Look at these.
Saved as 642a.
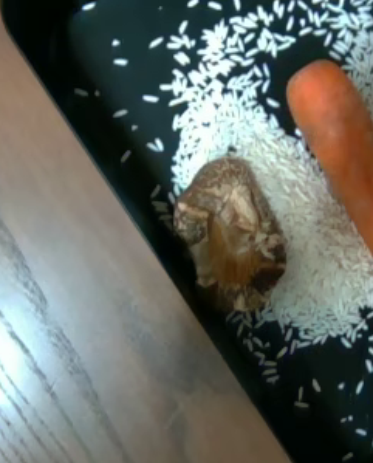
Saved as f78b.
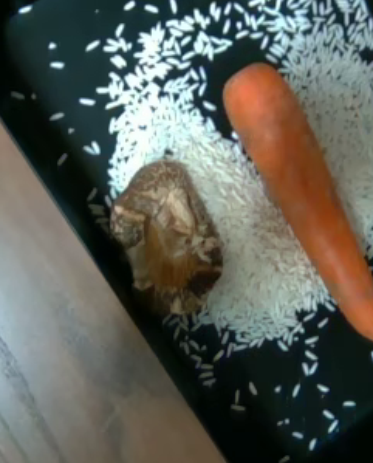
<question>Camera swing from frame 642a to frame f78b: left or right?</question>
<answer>Right</answer>
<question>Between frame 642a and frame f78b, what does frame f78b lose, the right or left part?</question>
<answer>Left</answer>
